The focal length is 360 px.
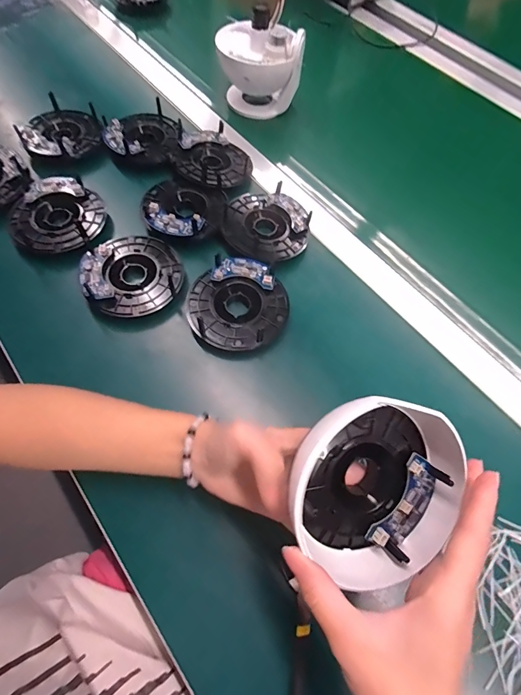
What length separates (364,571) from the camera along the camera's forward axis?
22.4 cm

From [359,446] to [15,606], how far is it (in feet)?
0.89

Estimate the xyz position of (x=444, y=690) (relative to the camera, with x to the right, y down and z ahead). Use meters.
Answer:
(0.083, 0.155, 0.161)

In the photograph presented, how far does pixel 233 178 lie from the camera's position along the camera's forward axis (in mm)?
452

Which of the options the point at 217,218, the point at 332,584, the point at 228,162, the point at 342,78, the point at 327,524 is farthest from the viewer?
the point at 342,78

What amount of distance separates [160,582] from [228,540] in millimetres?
57

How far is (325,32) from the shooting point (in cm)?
73.4

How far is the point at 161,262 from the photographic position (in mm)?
382

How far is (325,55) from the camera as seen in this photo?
2.500 ft

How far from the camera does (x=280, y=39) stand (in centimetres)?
46.4

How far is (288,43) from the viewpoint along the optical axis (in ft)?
1.53

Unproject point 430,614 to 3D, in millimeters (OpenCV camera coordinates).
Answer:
(81, 127, 169)

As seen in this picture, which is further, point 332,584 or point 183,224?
point 183,224

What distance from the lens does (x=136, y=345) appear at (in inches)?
13.92

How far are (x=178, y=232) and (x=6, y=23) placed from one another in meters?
0.60

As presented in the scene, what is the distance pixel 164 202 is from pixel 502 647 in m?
0.52

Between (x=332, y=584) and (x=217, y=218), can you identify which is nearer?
(x=332, y=584)

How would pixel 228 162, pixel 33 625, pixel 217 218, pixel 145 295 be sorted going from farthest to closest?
1. pixel 228 162
2. pixel 217 218
3. pixel 145 295
4. pixel 33 625

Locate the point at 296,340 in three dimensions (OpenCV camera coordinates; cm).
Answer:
(3.8, -0.8, 37.7)

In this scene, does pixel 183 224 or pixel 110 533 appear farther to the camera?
pixel 183 224

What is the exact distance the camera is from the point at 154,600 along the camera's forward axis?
264 millimetres

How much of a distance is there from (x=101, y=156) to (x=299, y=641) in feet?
1.84

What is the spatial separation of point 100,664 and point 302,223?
18.80 inches
